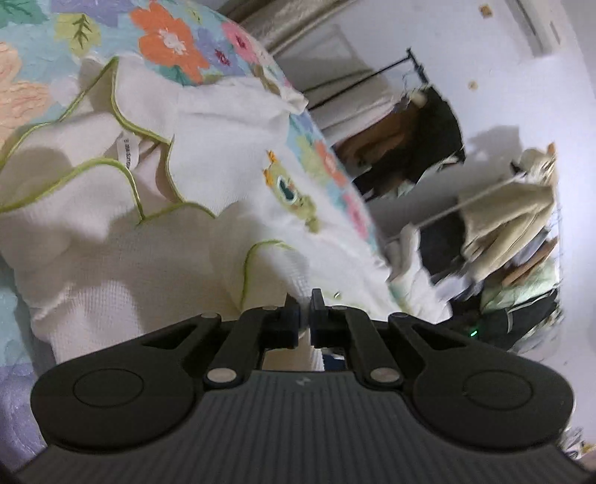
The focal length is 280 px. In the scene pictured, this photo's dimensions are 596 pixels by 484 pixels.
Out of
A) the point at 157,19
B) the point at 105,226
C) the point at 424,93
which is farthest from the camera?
the point at 424,93

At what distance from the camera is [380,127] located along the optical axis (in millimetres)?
1169

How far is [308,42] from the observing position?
1.278m

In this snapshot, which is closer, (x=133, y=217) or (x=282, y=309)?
(x=282, y=309)

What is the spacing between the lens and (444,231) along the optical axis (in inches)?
55.34

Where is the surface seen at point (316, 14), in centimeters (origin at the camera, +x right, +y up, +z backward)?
(6.5, 104.2, -100.9)

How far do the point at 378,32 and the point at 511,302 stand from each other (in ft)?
5.493

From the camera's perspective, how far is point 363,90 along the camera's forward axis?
111.8 cm

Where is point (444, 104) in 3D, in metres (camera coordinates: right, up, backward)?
(0.667, 0.617, -1.079)

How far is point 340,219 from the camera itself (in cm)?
58.4

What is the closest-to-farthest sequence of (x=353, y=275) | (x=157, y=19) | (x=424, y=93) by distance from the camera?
(x=157, y=19) < (x=353, y=275) < (x=424, y=93)

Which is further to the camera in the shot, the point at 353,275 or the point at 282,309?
the point at 353,275

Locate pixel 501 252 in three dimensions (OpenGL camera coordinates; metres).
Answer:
(0.998, -0.083, -1.143)

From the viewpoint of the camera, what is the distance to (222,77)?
1.294ft

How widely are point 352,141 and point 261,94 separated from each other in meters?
0.813

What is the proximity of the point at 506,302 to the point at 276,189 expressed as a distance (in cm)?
153.4

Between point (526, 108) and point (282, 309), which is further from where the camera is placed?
point (526, 108)

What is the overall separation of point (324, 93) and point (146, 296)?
4.340 feet

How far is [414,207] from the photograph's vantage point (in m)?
1.605

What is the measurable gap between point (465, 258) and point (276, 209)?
1.477m

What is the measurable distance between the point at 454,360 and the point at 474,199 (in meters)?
1.593

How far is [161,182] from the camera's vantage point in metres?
0.188

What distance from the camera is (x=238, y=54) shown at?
53.6 cm
